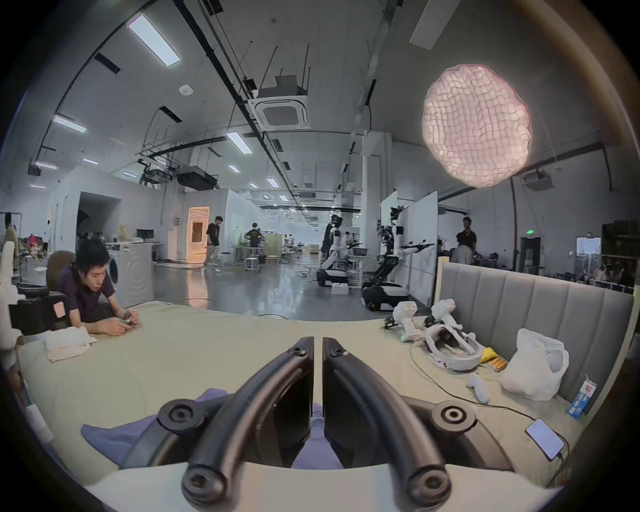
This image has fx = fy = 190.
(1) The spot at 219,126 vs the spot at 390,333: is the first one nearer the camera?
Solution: No
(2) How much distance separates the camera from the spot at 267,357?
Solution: 0.62 m
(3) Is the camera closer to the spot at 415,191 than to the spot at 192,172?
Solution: No
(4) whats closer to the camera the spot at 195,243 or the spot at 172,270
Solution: The spot at 172,270
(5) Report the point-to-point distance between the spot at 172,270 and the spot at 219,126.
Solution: 4.51 m
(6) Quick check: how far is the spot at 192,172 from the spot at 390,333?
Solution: 7.00 m
